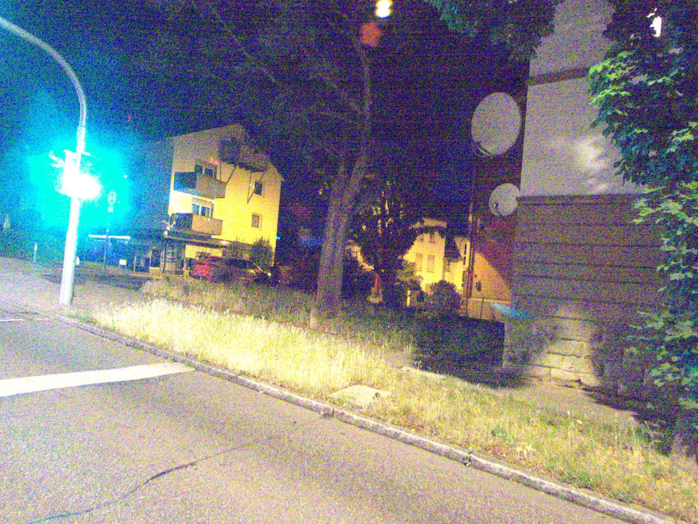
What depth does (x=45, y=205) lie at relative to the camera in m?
39.3

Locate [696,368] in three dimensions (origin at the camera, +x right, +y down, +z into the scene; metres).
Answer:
(3.06, 0.90, 3.68)

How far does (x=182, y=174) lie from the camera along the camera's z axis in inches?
1189

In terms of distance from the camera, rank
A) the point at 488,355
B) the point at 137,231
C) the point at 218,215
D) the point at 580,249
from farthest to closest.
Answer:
the point at 218,215, the point at 137,231, the point at 488,355, the point at 580,249

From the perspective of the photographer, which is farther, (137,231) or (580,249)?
(137,231)

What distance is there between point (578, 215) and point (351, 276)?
1474 cm

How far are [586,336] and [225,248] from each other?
101 feet

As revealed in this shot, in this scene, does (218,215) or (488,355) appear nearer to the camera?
(488,355)

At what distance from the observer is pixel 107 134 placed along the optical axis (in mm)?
36063

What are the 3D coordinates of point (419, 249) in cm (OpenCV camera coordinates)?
(689, -116, 4154)

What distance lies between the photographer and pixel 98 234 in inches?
1315

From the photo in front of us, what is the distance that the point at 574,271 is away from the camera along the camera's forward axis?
6.74 m

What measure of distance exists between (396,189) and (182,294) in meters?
11.3

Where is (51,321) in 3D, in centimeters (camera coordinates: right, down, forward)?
(-531, 103, 781)

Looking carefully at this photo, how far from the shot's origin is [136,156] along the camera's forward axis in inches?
1266

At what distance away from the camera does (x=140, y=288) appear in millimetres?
13707

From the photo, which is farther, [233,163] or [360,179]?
[233,163]

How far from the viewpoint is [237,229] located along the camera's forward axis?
34.7 metres

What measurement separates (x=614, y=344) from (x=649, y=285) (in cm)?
98

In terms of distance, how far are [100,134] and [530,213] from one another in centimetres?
3893

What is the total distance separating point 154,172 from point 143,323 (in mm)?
26220

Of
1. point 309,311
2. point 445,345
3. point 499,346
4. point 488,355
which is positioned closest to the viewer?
point 488,355

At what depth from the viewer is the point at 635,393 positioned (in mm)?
6143
